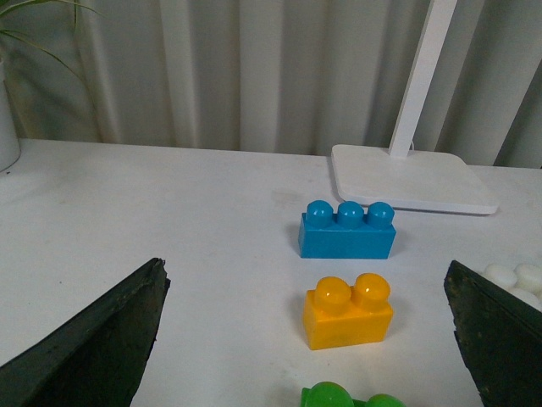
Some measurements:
- the yellow block at (343, 315) along-axis offset from the jaw tips: 10.3 cm
- the yellow block at (343, 315) in-plane end effector correction: right: 4.5 cm; down: 13.3 cm
- forward distance from the jaw tips along the approach axis to the blue brick at (349, 233): 21.1 cm
- the blue brick at (349, 233) lateral side relative to the gripper: right
